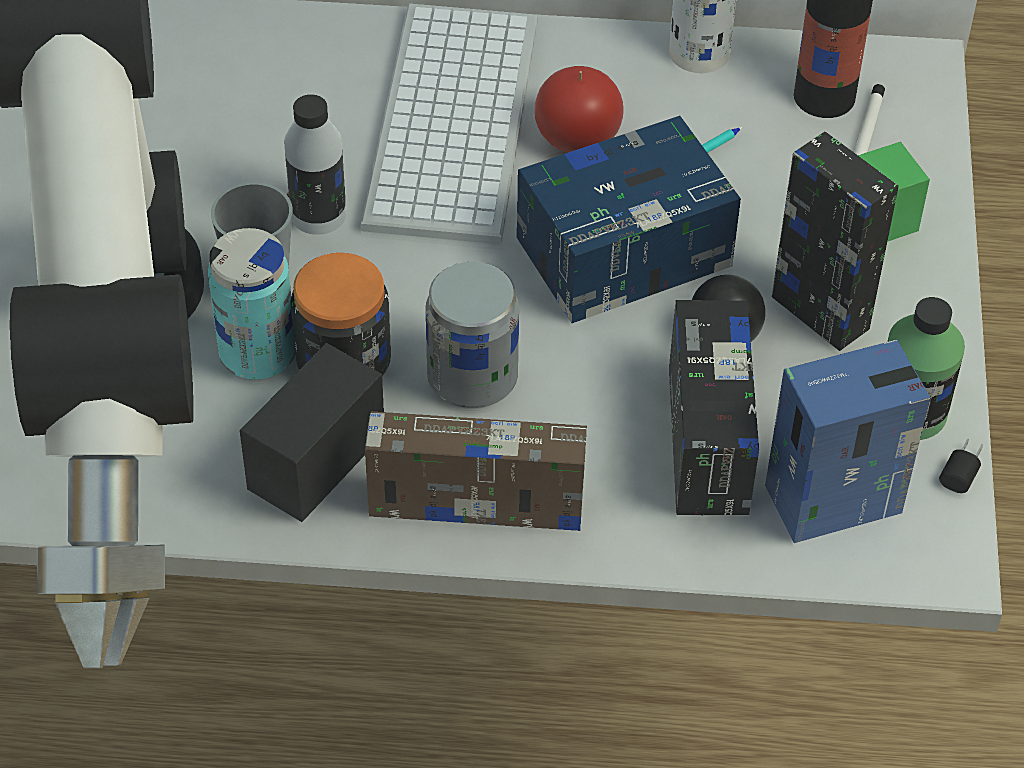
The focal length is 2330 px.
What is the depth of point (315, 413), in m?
1.900
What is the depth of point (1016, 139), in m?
3.467
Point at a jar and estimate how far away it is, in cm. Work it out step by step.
Position in the image: (251, 303)
Edges: (212, 307), (290, 300)
Size in the image = √((290 - 212)² + (307 - 300)²) = 78 px
Physical size ≈ 6.6 cm
Depth = focal length · physical size / size in the image = 2330 · 6.6 / 78 = 197.2 cm
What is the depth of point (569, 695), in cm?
285.4
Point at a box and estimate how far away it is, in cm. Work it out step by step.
Position in the image: (626, 218)
Edges: (527, 252), (727, 181)
Size in the image = √((727 - 527)² + (252 - 181)²) = 212 px
Physical size ≈ 19.2 cm
Depth = focal length · physical size / size in the image = 2330 · 19.2 / 212 = 211.0 cm
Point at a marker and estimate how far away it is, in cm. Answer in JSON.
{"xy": [870, 119], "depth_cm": 222.2}
